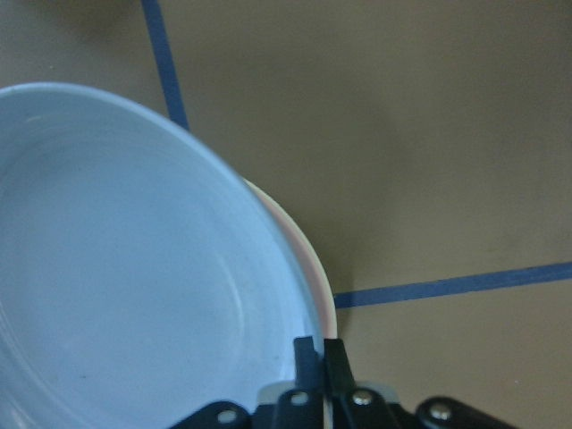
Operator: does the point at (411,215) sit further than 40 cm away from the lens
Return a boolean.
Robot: false
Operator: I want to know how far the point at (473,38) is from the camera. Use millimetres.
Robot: 212 mm
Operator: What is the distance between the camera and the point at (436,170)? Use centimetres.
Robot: 22.8 cm
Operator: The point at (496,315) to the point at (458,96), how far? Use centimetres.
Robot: 12.7 cm
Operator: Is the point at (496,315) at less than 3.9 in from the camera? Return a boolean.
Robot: false
